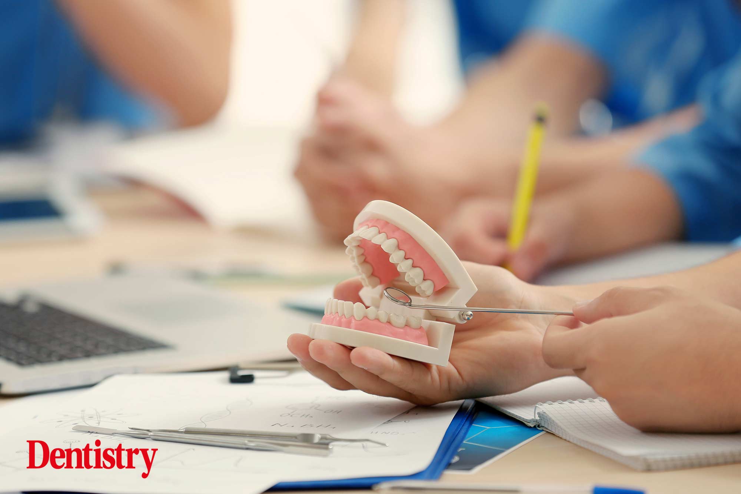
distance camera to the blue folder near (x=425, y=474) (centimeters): 59.3
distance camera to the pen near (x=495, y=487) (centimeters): 58.4
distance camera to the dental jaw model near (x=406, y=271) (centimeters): 65.1
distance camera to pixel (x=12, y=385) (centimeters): 73.8
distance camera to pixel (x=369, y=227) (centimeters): 65.7
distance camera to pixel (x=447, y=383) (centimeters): 67.8
